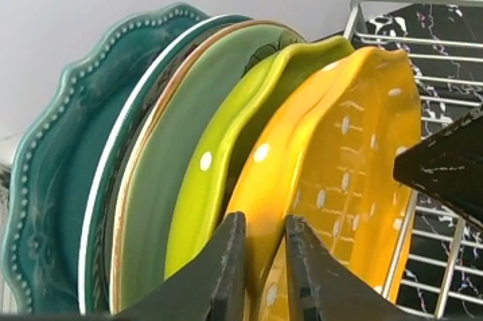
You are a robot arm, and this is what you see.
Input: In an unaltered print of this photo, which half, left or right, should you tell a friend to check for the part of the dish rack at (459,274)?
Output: right
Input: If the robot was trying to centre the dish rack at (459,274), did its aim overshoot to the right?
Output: no
